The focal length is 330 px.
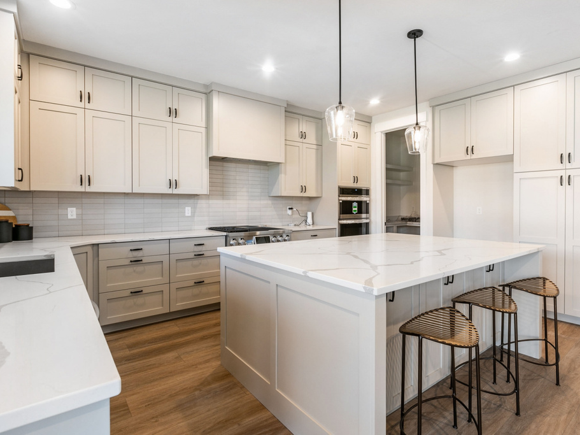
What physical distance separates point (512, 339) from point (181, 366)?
256 cm

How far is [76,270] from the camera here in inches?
63.4

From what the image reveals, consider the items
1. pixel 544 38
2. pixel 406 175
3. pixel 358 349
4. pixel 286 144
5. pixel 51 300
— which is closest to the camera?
pixel 51 300

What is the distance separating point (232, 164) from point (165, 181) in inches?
37.6

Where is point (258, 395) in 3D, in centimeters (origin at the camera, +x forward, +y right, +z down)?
(196, -18, 105)

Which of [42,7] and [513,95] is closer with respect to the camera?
[42,7]

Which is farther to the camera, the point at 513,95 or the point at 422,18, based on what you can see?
the point at 513,95

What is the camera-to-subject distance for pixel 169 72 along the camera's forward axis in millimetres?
3382

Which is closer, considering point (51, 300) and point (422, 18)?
point (51, 300)

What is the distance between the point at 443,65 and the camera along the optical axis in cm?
313

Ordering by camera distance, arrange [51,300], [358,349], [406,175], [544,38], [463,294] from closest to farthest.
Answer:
[51,300] < [358,349] < [463,294] < [544,38] < [406,175]

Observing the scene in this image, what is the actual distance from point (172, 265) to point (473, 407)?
2.68m

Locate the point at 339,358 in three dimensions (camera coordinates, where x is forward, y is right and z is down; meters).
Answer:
(1.44, 0.22, 0.61)

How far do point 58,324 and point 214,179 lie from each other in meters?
3.30

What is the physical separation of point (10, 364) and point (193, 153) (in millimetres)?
3203

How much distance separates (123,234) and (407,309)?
9.27 ft

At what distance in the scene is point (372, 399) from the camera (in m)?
1.28

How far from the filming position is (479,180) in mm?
4190

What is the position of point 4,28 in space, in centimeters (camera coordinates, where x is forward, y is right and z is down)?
(225, -187, -124)

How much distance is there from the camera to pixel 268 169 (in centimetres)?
455

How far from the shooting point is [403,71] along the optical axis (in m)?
3.26

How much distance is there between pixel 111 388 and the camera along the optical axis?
586 mm

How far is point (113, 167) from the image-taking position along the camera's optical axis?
3221 millimetres
